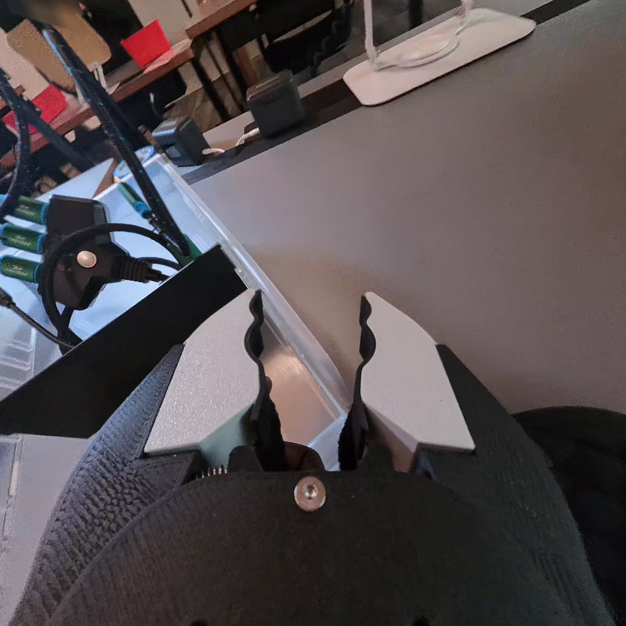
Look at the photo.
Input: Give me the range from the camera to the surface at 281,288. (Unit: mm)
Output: 252 millimetres
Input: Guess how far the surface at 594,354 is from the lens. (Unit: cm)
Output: 14.7 centimetres
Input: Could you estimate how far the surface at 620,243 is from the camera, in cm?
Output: 17.2 centimetres
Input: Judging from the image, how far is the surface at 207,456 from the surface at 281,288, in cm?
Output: 19.8 centimetres
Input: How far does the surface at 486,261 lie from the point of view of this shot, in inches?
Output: 7.7 inches
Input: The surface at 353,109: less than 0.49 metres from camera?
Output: Yes
